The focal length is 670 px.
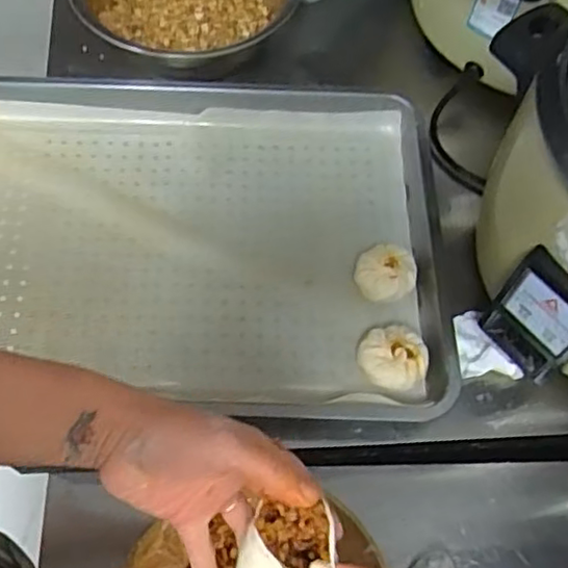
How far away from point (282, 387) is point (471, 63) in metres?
0.45

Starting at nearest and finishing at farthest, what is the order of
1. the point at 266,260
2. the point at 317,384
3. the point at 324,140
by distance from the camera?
the point at 317,384
the point at 266,260
the point at 324,140

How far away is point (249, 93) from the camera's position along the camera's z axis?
78.1 cm

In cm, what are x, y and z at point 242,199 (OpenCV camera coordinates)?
(-4.7, -9.6, 76.0)

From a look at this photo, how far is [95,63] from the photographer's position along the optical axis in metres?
0.84

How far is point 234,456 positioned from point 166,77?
0.56 m

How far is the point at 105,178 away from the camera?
0.75 metres

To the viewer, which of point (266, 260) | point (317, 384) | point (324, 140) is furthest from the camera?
point (324, 140)

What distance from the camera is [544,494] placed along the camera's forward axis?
2.394ft

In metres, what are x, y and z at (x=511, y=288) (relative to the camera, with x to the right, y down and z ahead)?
(0.190, 0.004, 0.573)

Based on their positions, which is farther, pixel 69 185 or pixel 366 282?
pixel 69 185

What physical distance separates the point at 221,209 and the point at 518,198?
1.010ft

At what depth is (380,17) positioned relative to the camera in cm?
101.4

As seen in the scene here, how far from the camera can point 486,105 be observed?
2.691 feet

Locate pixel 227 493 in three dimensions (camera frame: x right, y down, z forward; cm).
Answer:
(-3.6, 13.3, 41.7)

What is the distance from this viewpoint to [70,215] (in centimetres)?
72.1

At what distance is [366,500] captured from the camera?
777 millimetres

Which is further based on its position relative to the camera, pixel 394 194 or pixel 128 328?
pixel 394 194

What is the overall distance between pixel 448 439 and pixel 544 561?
12.7 cm

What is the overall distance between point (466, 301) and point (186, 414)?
0.42 metres

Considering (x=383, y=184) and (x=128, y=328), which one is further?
(x=383, y=184)

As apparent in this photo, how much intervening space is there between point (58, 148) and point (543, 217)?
0.53 meters

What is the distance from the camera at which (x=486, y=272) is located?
2.303ft
